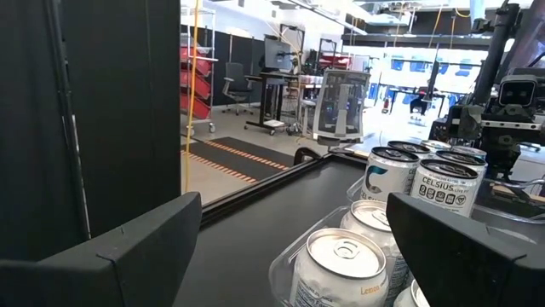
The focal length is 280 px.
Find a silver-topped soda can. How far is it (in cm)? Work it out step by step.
Location: (339, 271)
Endpoints: (295, 267), (384, 267)
Size in the image = 384 − 295 = 89 px
Physical size ≈ 5.9 cm
Distance from the camera = focal length × physical size ÷ size in the image = 280 × 5.9 ÷ 89 = 18.6 cm
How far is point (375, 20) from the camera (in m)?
4.479
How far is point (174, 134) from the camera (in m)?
1.364
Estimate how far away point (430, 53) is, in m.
3.942
